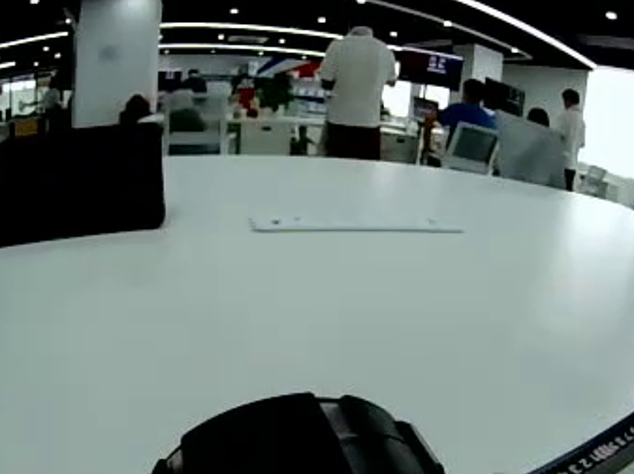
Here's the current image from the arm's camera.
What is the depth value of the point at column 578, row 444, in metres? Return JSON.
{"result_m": 0.17}

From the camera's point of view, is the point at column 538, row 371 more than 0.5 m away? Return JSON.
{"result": false}

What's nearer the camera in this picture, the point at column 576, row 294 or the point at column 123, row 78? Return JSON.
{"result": "point at column 576, row 294"}

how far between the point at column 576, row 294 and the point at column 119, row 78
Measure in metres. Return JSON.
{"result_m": 5.97}

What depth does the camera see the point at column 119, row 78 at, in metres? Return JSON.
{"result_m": 4.91}

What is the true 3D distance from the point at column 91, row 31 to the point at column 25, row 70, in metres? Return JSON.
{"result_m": 1.58}

